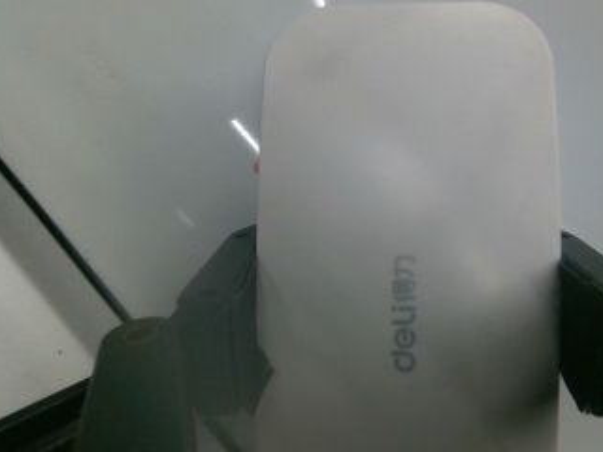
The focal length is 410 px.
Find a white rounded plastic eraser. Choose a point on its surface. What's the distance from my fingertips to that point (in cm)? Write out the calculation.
Where the fingertips would meet: pixel (391, 249), depth ≈ 11.2 cm
White rounded plastic eraser: pixel (407, 221), depth ≈ 7.4 cm
Forward = object depth − fingertip depth = 7.4 − 11.2 = -3.8 cm
Right of the fingertips ≈ 0.0 cm
Down from the fingertips ≈ -0.7 cm
Distance = √(forward² + right² + down²) = √((-3.8)² + 0.0² + (-0.7)²) = 3.9 cm
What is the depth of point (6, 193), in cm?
13.4
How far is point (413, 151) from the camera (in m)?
0.076
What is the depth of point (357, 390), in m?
0.074
